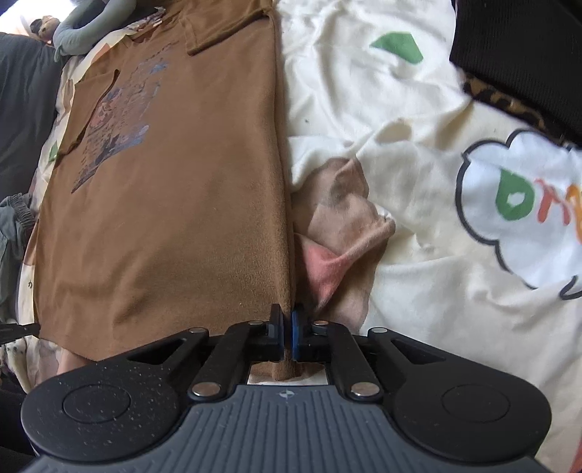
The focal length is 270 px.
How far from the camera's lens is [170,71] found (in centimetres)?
29.0

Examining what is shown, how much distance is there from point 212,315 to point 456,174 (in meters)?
0.168

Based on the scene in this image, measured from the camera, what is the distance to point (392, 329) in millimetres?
138

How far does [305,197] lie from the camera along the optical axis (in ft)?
0.560

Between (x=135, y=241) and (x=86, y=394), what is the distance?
0.200 m

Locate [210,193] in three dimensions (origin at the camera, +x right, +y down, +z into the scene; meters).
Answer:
(-0.059, -0.039, 0.197)

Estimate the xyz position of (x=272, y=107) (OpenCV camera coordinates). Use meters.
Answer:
(-0.012, -0.111, 0.200)

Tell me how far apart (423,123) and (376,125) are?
3.5 cm

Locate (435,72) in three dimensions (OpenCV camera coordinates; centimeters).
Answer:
(11.6, -13.6, 15.8)

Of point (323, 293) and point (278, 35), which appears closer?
point (323, 293)

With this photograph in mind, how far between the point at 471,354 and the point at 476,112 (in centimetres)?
15.8

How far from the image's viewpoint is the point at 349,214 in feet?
0.507

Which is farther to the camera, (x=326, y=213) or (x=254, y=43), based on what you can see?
(x=254, y=43)

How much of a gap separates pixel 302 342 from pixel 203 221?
5.24 inches

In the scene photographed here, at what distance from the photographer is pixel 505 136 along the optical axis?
12.8 centimetres

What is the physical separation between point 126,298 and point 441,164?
0.835 feet

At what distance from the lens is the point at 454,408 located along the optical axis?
1.61 inches

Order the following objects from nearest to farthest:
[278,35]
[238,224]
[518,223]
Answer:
[518,223], [238,224], [278,35]

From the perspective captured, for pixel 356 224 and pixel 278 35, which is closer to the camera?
pixel 356 224

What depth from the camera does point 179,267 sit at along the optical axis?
0.616ft

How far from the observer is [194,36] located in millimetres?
295

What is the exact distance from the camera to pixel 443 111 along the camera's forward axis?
0.470 feet

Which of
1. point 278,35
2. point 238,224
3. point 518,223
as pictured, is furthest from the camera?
point 278,35
